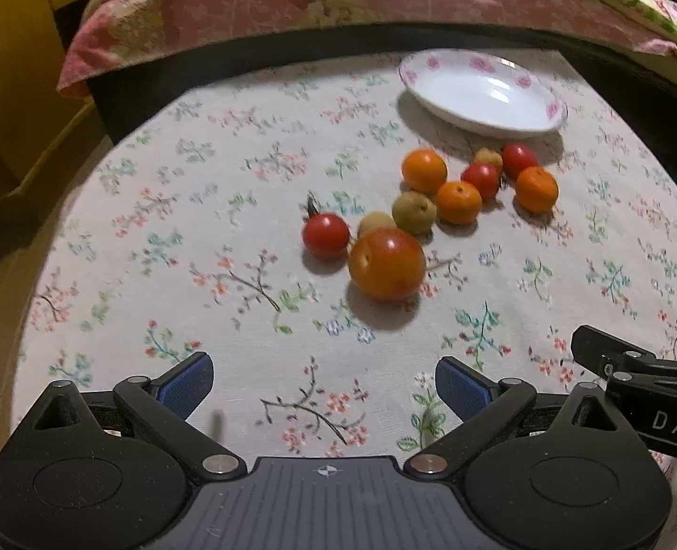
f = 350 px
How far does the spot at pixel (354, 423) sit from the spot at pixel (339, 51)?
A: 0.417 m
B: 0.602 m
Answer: A: 0.417 m
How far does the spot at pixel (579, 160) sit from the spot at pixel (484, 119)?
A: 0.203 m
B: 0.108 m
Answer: B: 0.108 m
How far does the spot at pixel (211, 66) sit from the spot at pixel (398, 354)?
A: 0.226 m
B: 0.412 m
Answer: B: 0.412 m
